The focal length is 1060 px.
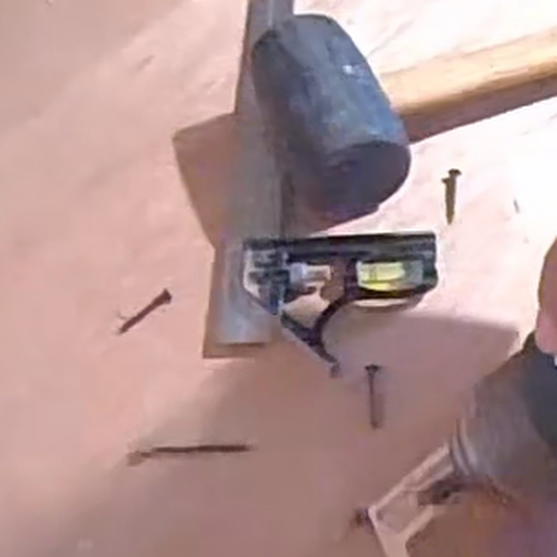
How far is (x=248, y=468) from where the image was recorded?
466 millimetres

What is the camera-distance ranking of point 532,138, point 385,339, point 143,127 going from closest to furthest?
point 385,339 < point 532,138 < point 143,127

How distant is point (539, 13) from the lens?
586mm

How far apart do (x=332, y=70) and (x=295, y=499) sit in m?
0.20

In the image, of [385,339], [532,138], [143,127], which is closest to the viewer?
[385,339]

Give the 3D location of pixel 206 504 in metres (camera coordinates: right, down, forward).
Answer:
(-0.030, 0.097, 0.462)

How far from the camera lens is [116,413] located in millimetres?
490

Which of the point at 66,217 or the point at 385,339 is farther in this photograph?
the point at 66,217

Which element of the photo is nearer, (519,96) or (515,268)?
(515,268)

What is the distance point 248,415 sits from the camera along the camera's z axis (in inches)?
18.90

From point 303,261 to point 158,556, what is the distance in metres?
0.15

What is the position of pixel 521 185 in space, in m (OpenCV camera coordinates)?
(0.123, -0.047, 0.527)

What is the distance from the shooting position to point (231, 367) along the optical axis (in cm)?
49.3

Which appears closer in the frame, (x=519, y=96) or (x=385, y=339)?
(x=385, y=339)

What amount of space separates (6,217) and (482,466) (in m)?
0.35

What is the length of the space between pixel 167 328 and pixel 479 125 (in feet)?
0.64

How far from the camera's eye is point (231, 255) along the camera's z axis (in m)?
0.52

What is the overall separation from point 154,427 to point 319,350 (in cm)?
8.1

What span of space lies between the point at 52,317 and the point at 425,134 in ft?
0.71

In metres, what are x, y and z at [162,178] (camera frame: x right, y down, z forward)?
(-0.061, -0.053, 0.569)

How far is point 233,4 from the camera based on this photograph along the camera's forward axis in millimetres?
639

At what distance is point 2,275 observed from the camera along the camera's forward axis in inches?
21.63

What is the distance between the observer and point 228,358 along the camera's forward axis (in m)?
0.49
